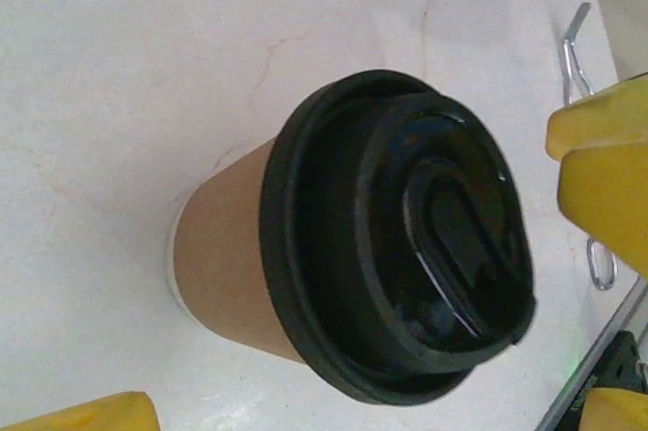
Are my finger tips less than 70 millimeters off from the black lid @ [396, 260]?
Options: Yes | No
Yes
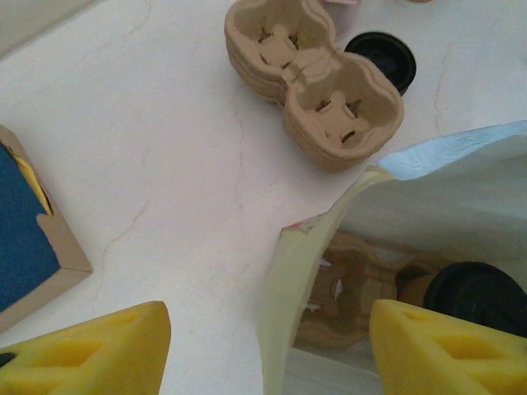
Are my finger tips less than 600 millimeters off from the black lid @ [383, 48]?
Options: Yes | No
Yes
